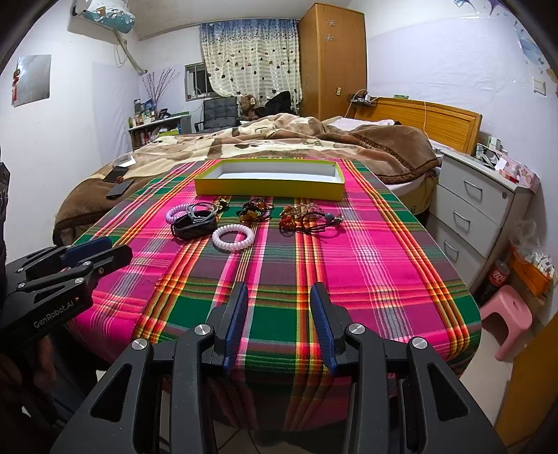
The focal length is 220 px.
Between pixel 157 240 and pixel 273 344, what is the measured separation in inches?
8.73

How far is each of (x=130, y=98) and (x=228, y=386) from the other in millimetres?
3079

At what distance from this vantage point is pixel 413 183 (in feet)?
2.471

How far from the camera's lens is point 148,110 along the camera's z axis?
2.107 meters

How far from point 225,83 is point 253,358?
9.732 ft

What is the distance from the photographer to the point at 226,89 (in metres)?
2.243

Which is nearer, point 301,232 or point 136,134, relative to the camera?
point 301,232

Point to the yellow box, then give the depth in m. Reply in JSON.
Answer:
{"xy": [268, 187], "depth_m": 0.369}

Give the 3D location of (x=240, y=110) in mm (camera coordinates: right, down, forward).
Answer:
(-481, -1580, 2395)

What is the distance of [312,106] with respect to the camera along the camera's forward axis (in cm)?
209.0

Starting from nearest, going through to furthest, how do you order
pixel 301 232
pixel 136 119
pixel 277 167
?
1. pixel 301 232
2. pixel 277 167
3. pixel 136 119

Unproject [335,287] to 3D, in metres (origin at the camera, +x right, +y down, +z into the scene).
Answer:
(0.056, 0.052, 0.200)

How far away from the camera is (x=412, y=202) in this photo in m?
0.816

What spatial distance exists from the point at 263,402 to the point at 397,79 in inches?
84.07

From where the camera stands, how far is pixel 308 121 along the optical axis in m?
1.458

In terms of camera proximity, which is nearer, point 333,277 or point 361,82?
point 333,277

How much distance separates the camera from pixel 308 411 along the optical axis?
0.467 ft

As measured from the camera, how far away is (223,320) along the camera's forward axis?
85mm
